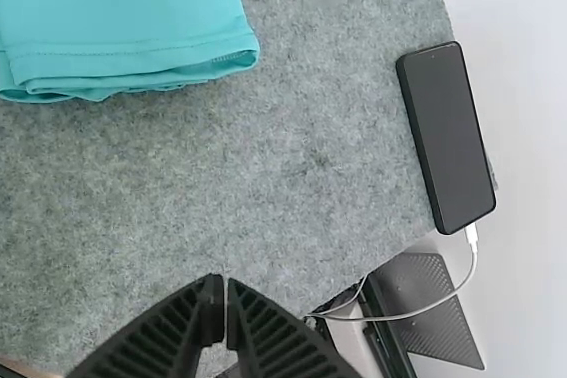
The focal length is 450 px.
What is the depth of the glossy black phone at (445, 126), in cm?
41.7
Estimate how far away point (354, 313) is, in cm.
120.1
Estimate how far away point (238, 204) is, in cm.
31.3
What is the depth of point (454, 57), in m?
0.418
